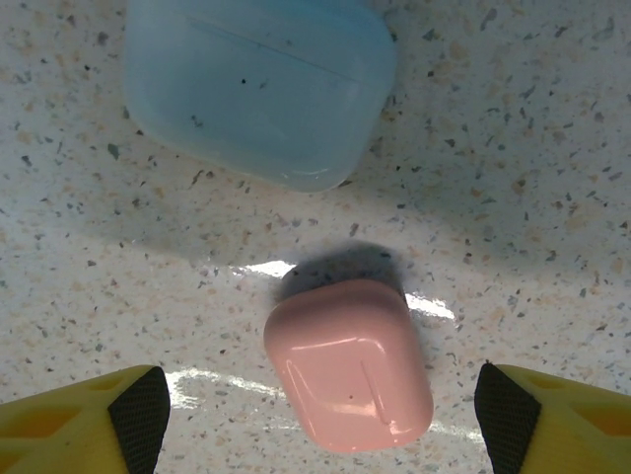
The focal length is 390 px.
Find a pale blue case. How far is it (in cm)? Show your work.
Pixel: (261, 89)
Opposite edges: (124, 96), (387, 96)
Size in the image = 387 − 124 = 263 px
Real size ≈ 6.0 cm
Depth = focal length × real size / size in the image = 390 × 6.0 / 263 = 8.9 cm
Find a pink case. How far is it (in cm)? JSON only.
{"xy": [346, 362], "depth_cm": 11.2}
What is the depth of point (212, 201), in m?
0.11
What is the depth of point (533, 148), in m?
0.10
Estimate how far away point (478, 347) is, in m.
0.13
